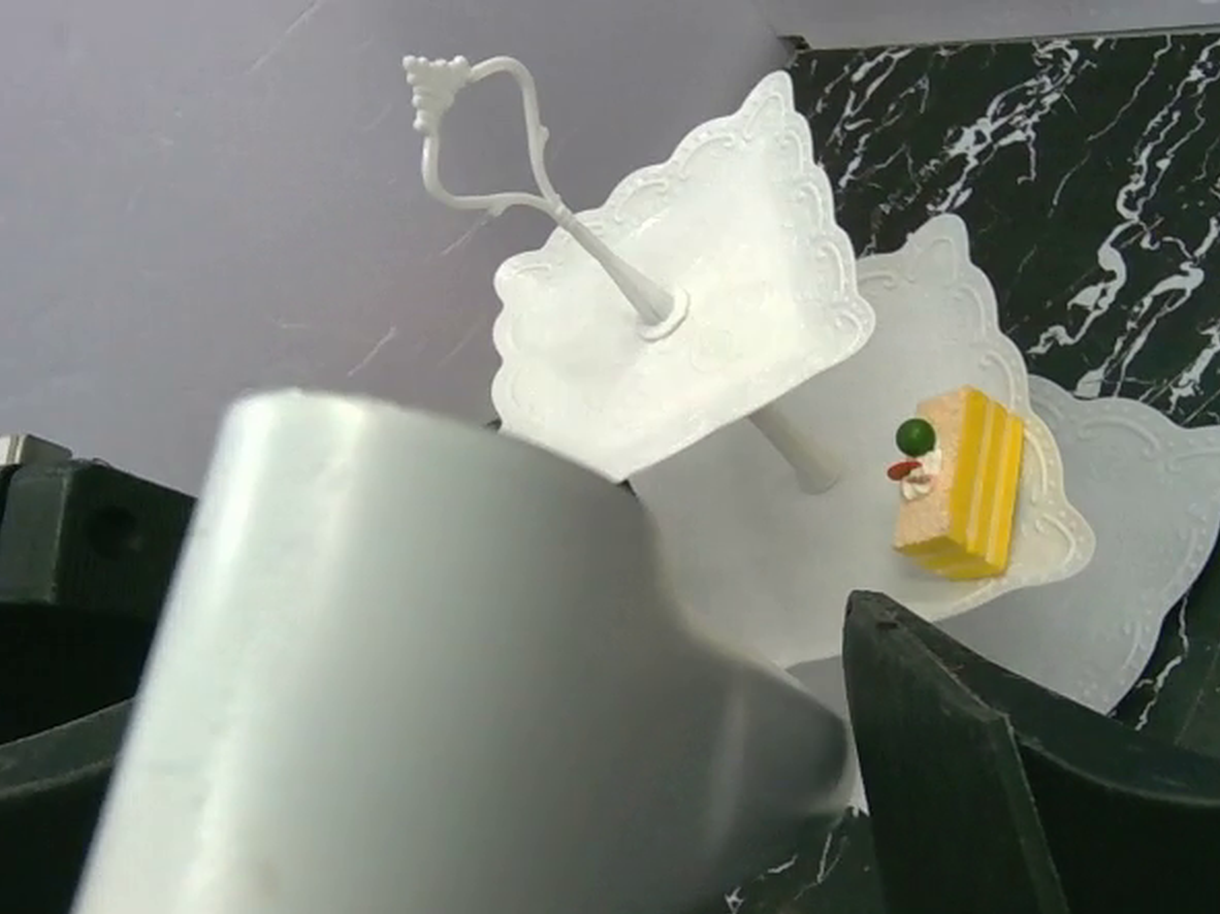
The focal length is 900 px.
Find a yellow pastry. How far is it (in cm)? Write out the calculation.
Location: (960, 442)
Edge pixels: (941, 575), (967, 387)
Size in pixels = √((967 − 941)² + (575 − 387)²) = 190 px
True size ≈ 7.1 cm
Distance from the camera = focal length × true size ÷ size in pixels = 900 × 7.1 ÷ 190 = 33.6 cm
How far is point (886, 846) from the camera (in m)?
0.121
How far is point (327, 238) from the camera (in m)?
0.681
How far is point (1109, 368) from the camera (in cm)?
49.1
